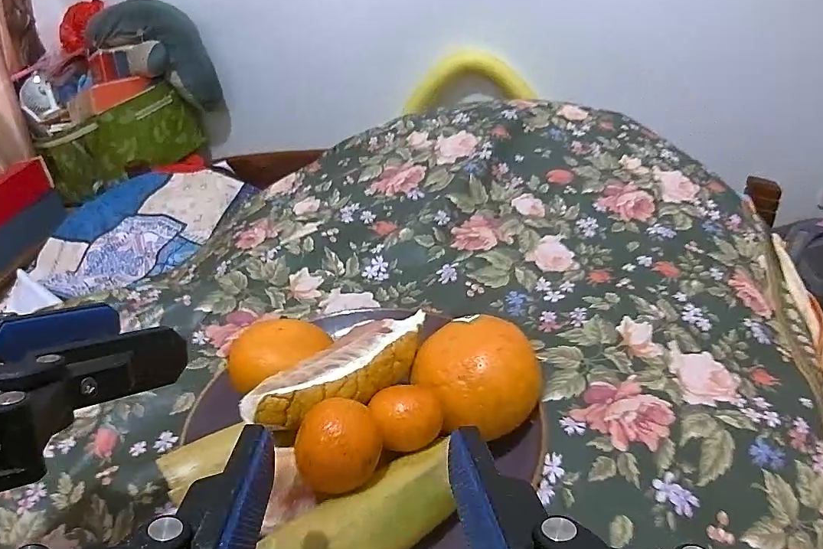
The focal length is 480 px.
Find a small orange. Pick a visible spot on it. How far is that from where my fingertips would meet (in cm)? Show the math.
Where the fingertips would meet: at (361, 456), depth ≈ 12.9 cm
Small orange: at (339, 444), depth ≈ 17.0 cm
Forward = object depth - fingertip depth = 17.0 - 12.9 = 4.1 cm
Right of the fingertips ≈ -0.8 cm
Down from the fingertips ≈ 0.7 cm
Straight-line distance = √(forward² + right² + down²) = √(4.1² + (-0.8)² + 0.7²) = 4.2 cm
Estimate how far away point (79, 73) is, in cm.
134.3
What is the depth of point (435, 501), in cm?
18.3
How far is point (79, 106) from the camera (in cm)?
123.8
